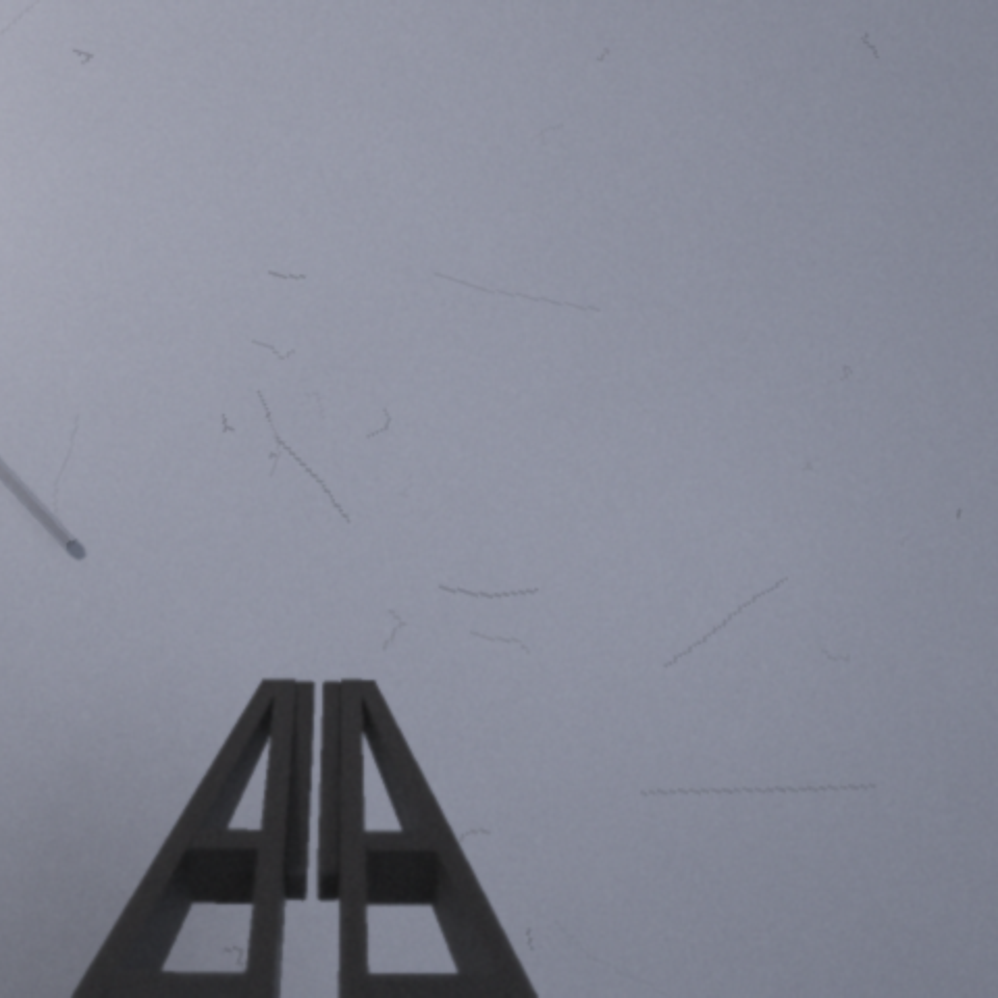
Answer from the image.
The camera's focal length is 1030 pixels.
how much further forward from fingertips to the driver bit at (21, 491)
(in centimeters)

9.1 centimeters

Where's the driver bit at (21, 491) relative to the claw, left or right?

left

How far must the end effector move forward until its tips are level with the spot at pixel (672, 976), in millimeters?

28 millimeters

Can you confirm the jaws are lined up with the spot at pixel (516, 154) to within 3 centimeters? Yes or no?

no

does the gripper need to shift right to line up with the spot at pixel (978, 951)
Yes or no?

yes

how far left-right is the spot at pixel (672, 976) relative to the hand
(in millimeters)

right: 66 millimeters

